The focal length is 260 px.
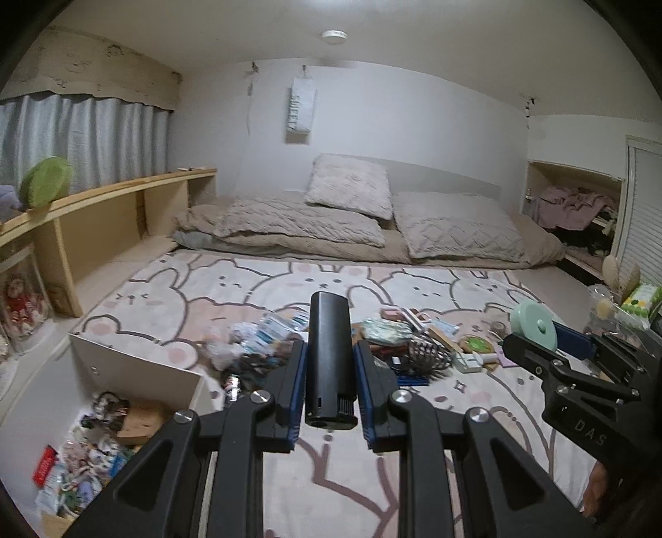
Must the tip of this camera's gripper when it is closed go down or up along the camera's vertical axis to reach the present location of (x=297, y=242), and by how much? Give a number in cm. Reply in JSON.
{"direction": "up", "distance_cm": 18.8}

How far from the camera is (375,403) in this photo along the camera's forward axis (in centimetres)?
7.5

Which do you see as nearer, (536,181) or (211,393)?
(211,393)

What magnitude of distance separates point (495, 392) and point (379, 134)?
1266mm

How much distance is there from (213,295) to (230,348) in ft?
0.94

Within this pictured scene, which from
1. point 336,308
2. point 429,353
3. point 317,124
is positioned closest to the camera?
point 336,308

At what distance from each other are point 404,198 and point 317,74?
0.81 metres

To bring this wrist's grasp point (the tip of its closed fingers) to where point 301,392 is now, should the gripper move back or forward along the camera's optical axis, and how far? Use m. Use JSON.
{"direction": "back", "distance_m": 0.044}

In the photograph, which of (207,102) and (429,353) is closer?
(429,353)

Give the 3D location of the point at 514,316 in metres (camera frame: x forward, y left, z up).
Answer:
(0.143, -0.131, -0.023)

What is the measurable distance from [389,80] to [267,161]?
81.3 cm

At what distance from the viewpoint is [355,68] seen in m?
0.98

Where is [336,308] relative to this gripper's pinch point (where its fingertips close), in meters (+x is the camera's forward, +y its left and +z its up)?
(0.007, -0.004, 0.022)

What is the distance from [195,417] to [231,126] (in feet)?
4.75

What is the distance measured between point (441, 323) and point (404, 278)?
0.893ft

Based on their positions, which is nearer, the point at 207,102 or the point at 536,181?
the point at 207,102

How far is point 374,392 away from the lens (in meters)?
0.08

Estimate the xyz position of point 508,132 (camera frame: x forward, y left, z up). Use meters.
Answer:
(1.105, -1.155, 0.972)

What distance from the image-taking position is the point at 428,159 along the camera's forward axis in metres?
1.22

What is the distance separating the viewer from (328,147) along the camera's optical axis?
1.19 m

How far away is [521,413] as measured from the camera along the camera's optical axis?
32.2 centimetres

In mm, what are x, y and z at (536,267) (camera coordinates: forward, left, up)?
(1007, -1096, 88)

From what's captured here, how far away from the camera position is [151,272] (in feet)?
2.18

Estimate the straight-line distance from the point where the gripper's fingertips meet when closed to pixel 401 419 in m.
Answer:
0.07

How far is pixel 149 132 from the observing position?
2.812 feet

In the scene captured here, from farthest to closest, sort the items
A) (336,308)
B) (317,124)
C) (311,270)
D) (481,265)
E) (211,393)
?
(317,124) > (481,265) > (311,270) > (211,393) > (336,308)

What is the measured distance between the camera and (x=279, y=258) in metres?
0.92
